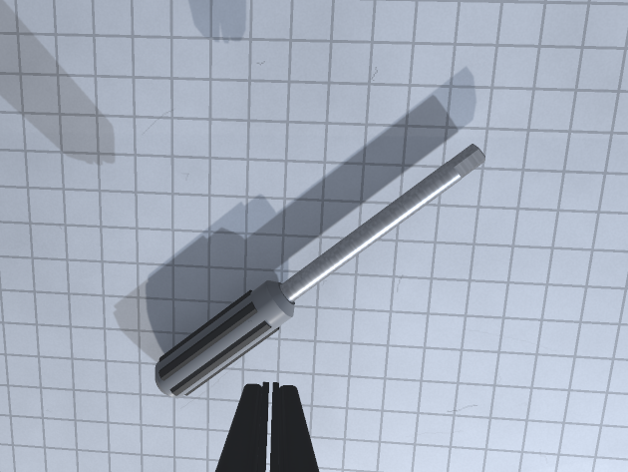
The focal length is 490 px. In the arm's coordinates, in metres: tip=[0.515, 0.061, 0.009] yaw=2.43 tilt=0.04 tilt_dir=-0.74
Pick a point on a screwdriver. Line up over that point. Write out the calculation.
Screwdriver: pixel (279, 297)
Spot straight below the gripper: (278, 327)
Gap right in the picture ~ 0.000 m
Gap up in the picture ~ 0.017 m
Picture right, in the arm's axes = (cos(yaw), sin(yaw)) = (cos(2.43), sin(2.43)) = (-0.757, 0.653)
Picture up, in the arm's axes = (-sin(yaw), cos(yaw)) = (-0.653, -0.757)
Move = gap right * picture right + gap up * picture up = 0.000 * (-0.757, 0.653) + 0.017 * (-0.653, -0.757) = (-0.011, -0.013) m
Target = tip + move = (0.515, 0.061) + (-0.011, -0.013) = (0.504, 0.048) m
Length of the move = sqrt((-0.011)**2 + (-0.013)**2) = 0.017 m
Lined up before the move (within 0.02 m)? 0.017 < 0.02, so yes
